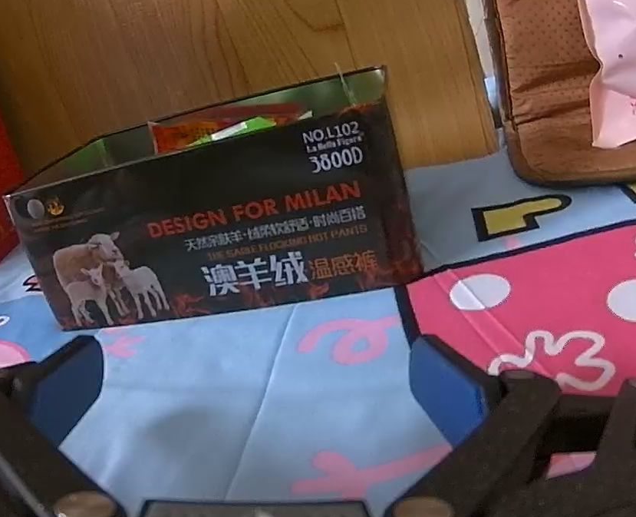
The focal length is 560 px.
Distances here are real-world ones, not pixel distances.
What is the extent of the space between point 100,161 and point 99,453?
229 mm

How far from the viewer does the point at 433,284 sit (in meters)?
0.258

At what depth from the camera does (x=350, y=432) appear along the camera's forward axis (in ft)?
0.619

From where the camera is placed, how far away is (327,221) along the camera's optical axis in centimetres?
25.4

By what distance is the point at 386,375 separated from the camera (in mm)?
210

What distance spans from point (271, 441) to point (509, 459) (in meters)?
0.134

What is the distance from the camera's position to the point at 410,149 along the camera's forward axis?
441mm

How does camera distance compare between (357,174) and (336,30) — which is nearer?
(357,174)

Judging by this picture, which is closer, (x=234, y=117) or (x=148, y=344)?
(x=148, y=344)

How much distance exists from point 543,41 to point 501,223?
17.9 cm

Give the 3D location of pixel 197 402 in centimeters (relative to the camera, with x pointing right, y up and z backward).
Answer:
(-4.7, -5.8, -22.2)

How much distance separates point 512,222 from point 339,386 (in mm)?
139

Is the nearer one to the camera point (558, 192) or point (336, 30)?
point (558, 192)

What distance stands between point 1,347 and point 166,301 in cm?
11.4

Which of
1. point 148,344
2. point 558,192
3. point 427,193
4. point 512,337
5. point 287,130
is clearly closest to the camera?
point 512,337

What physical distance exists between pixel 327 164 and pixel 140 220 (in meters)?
0.094

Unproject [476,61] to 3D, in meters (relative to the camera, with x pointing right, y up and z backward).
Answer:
(0.124, 0.148, -0.410)

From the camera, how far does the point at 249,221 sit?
10.13 inches

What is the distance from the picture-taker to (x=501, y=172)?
1.174 ft

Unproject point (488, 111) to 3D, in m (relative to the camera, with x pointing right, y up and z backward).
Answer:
(0.134, 0.111, -0.421)

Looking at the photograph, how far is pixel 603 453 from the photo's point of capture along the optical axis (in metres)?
0.069

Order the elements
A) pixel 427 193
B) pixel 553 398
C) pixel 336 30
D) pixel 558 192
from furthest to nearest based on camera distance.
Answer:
pixel 336 30 → pixel 427 193 → pixel 558 192 → pixel 553 398

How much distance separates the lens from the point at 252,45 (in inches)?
16.92
